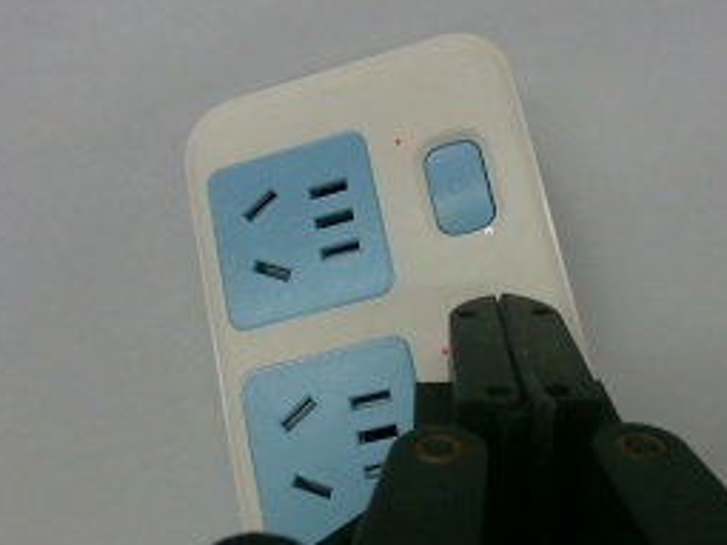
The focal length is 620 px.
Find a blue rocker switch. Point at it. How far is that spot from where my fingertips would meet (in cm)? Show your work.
Where the fingertips would meet: pixel (503, 346), depth ≈ 11.4 cm
Blue rocker switch: pixel (463, 186), depth ≈ 12.0 cm
Forward = object depth - fingertip depth = 12.0 - 11.4 = 0.6 cm
Right of the fingertips ≈ -0.7 cm
Down from the fingertips ≈ -3.0 cm
Straight-line distance = √(forward² + right² + down²) = √(0.6² + (-0.7)² + (-3.0)²) = 3.1 cm
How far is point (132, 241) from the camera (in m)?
0.161
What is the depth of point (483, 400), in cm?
7.6
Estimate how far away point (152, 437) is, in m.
0.152
